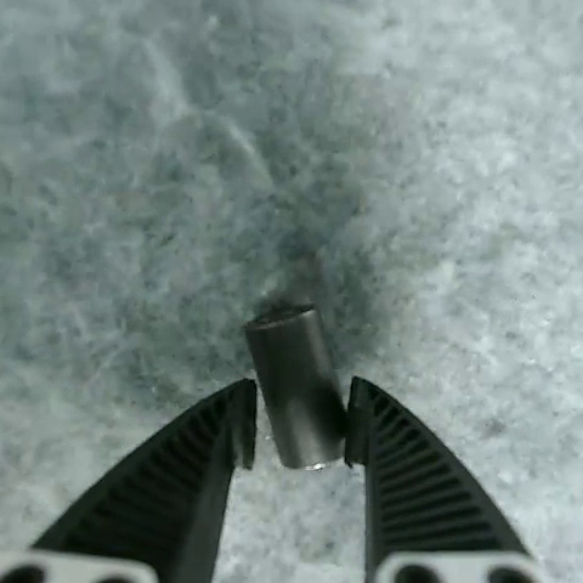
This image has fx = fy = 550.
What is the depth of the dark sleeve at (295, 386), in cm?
11.3
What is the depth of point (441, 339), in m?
0.138
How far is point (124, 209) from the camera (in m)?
0.121
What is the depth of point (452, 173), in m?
0.136
